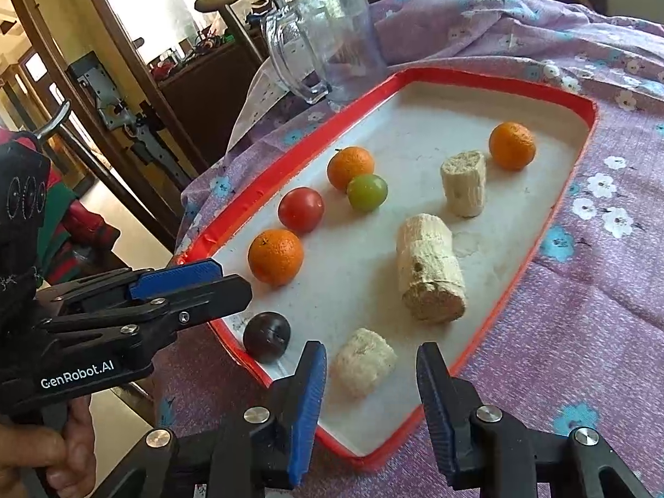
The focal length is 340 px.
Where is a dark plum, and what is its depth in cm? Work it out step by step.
Position in the image: (266, 335)
Opposite edges: (245, 326), (287, 347)
Size in the image = √((287 - 245)² + (347 - 326)²) = 47 px
Physical size ≈ 2.6 cm
Depth = focal length · physical size / size in the image = 340 · 2.6 / 47 = 18.8 cm
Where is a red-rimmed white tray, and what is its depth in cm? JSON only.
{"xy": [522, 202], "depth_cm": 20.3}
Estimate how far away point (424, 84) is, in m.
0.316
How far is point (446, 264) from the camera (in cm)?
15.5
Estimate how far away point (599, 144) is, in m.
0.216
